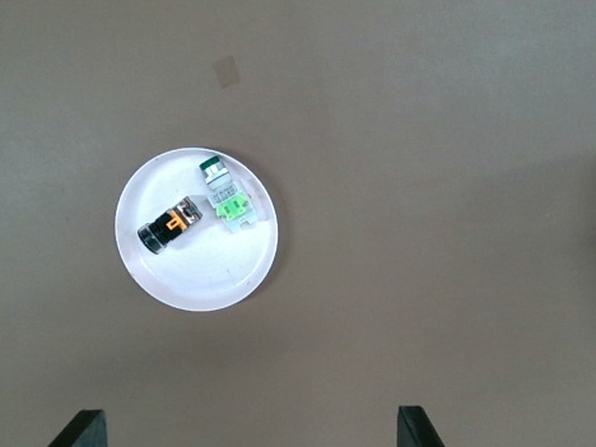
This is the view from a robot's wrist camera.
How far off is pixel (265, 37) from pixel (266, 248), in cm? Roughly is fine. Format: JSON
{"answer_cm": 23}
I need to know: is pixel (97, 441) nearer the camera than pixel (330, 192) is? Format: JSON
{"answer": true}
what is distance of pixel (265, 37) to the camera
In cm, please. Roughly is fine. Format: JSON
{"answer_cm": 53}
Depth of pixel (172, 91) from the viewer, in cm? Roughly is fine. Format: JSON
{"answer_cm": 54}
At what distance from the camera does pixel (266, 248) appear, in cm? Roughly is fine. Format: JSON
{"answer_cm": 55}
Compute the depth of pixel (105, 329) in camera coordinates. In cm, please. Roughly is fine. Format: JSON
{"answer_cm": 59}
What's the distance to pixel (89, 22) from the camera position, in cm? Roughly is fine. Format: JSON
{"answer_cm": 54}
